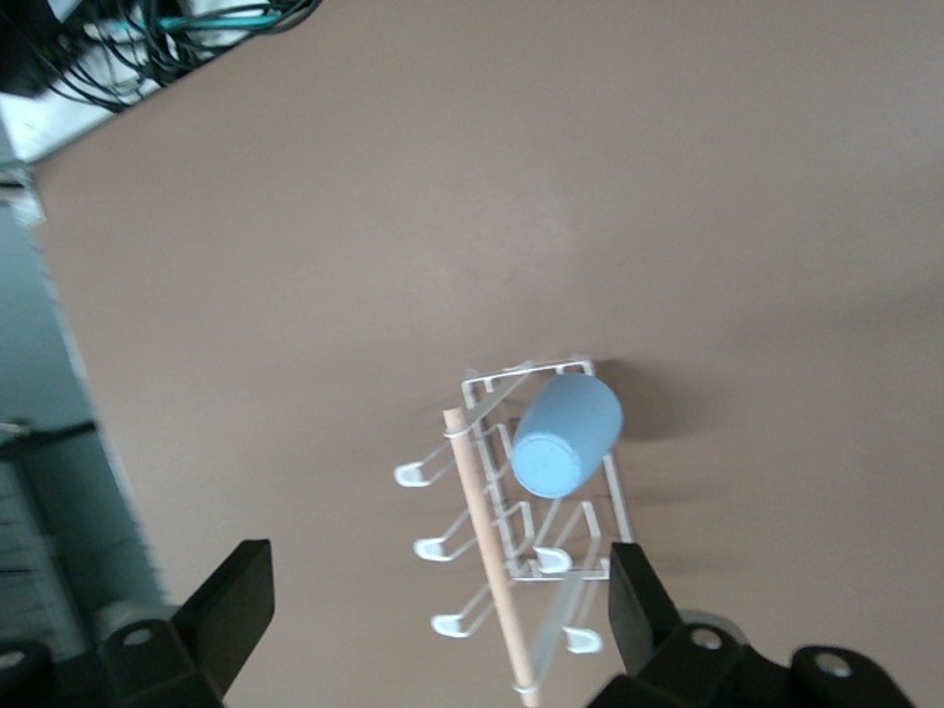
1. What is the distance between the camera and the cup at (568, 434)? Reply in plain English.
Approximately 41 centimetres.
2. Please work out how wide the cup at (568, 434) is. Reply in plain English.
Somewhere near 7 centimetres.
